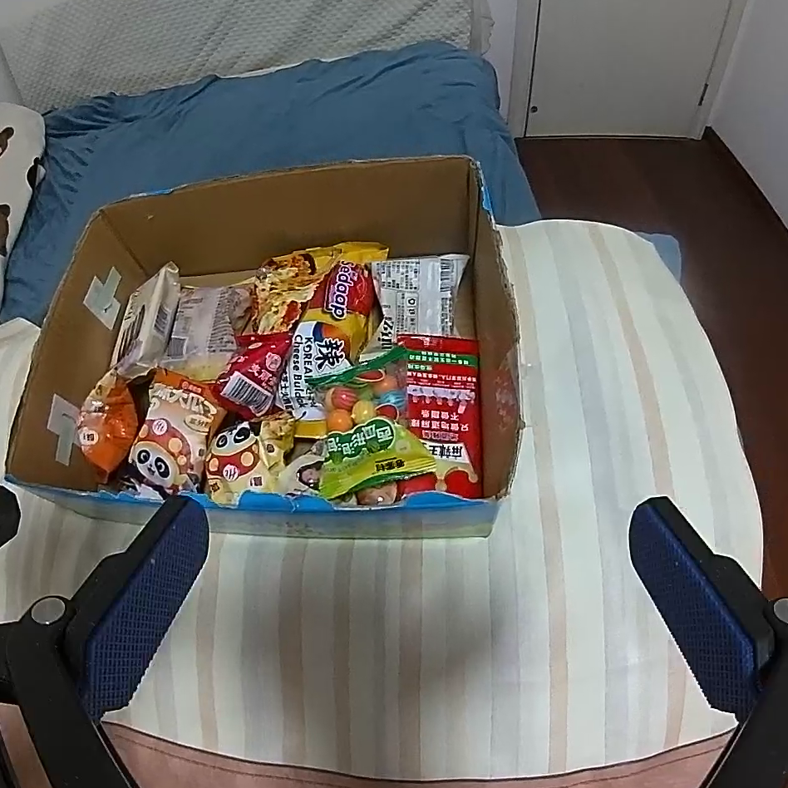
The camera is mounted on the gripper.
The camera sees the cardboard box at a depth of 40.3 cm.
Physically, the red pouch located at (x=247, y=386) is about 6.1 cm in length.
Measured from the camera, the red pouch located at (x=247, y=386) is 35.0 cm away.
